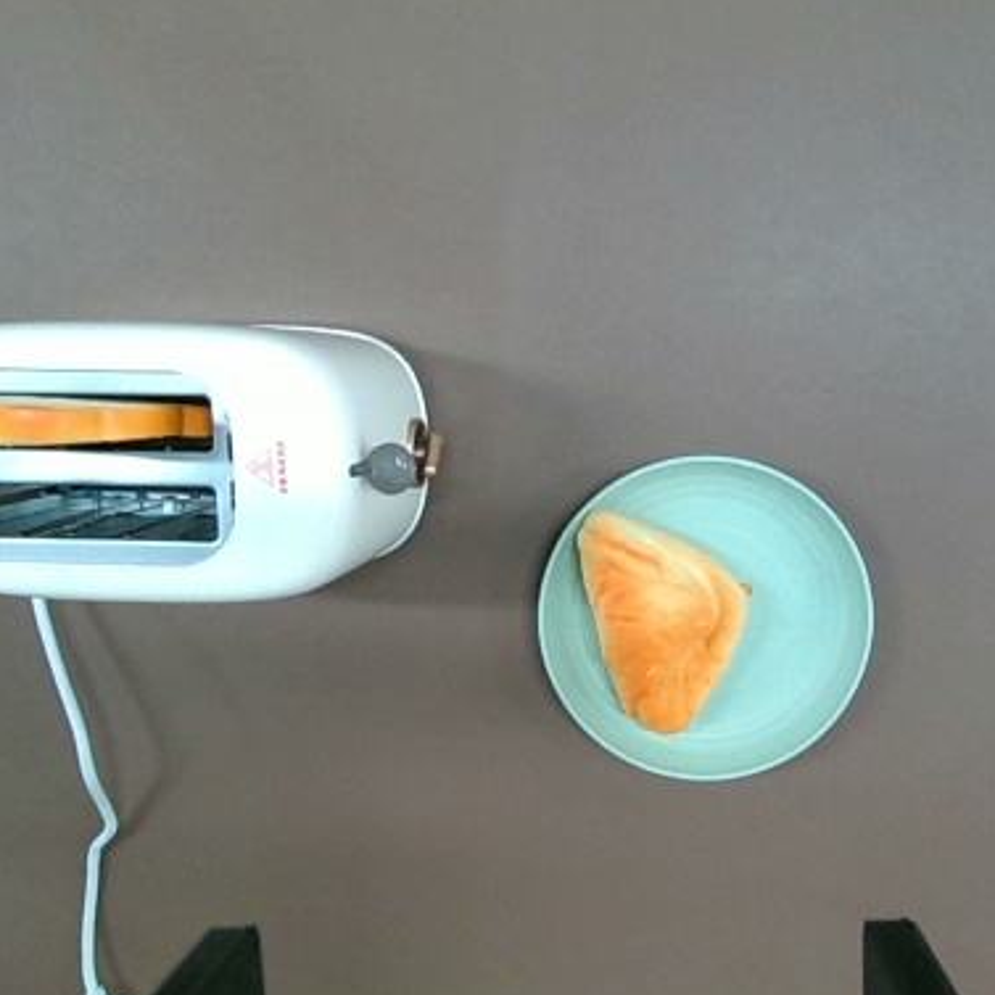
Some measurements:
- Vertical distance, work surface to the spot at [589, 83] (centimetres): 0
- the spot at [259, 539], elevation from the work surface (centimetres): 16
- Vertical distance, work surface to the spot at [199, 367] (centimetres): 16
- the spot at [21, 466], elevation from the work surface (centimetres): 16
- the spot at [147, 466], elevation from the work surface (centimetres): 16
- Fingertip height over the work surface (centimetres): 48
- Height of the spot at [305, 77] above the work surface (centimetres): 0
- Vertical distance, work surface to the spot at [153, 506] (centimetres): 13
